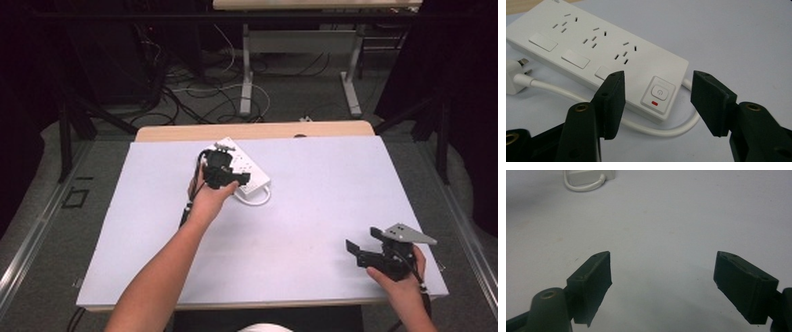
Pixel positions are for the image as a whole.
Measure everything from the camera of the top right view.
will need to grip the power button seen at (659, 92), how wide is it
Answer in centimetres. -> Approx. 1.8 centimetres.
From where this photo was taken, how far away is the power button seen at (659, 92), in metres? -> Approx. 0.161 metres.
